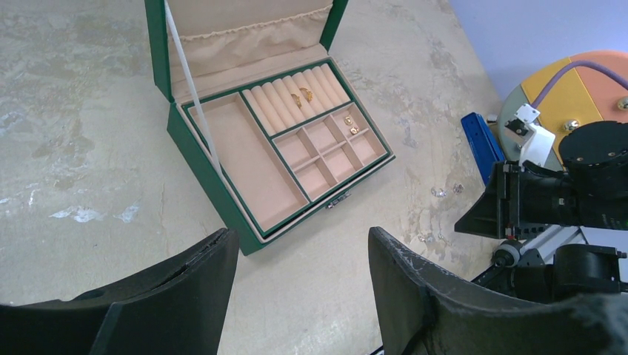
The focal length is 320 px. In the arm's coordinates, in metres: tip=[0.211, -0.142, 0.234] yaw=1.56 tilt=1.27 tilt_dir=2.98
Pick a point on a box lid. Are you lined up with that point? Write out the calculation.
Box lid: at (208, 18)
Where the gripper would land if lowered straight down: (215, 279)
Offset right in the image ≈ -0.057 m
Offset up in the image ≈ 0.213 m
Image right, in the arm's axes = (cos(yaw), sin(yaw)) = (cos(1.56), sin(1.56)) = (0.011, 1.000)
Image up, in the arm's axes = (-sin(yaw), cos(yaw)) = (-1.000, 0.011)
Move = offset right × image right + offset up × image up = -0.057 × (0.011, 1.000) + 0.213 × (-1.000, 0.011) = (-0.214, -0.055) m
Goal = tip + move = (0.211, -0.142) + (-0.214, -0.055) = (-0.003, -0.197) m
Distance to move = √((-0.214)² + (-0.055)²) = 0.221 m
Lined up (within 0.02 m)? 0.221 ≥ 0.02, so no
